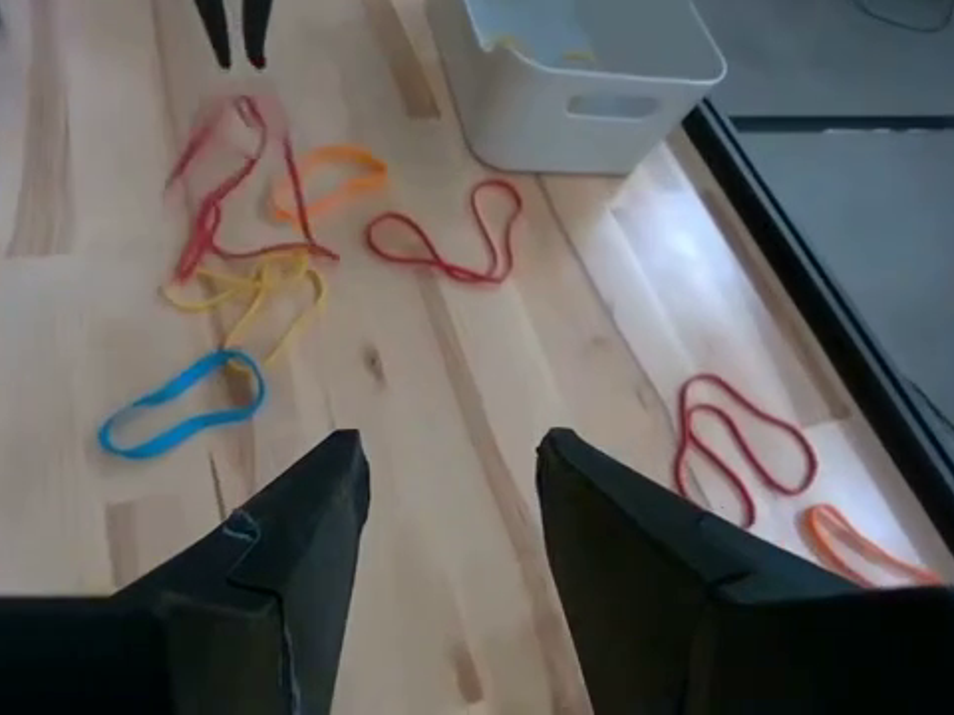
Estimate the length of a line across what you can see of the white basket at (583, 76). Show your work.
Real size ≈ 14.9 cm
Edge pixels: (452, 87), (708, 87)
Size in pixels = 708 - 452 = 256 px
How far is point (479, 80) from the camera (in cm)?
37.2
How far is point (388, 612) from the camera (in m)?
0.27
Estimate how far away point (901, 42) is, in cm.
244.8
